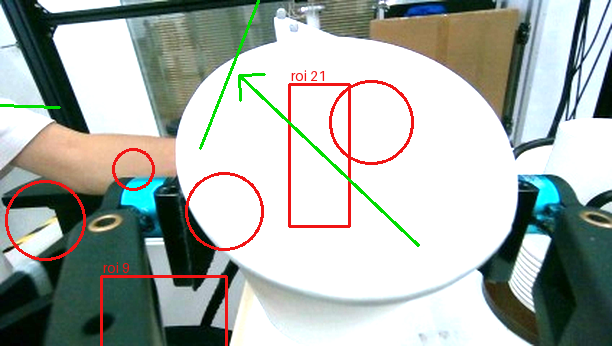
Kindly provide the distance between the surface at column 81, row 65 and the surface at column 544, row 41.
320 cm
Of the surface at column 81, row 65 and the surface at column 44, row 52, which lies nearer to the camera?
The surface at column 44, row 52
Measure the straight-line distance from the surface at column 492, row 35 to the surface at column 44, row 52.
208 cm
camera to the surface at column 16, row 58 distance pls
157 cm
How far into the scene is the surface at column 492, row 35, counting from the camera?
177 cm
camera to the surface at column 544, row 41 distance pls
185 cm
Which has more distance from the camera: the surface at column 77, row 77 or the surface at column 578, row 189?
The surface at column 77, row 77
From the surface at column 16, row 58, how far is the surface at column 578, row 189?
220 cm
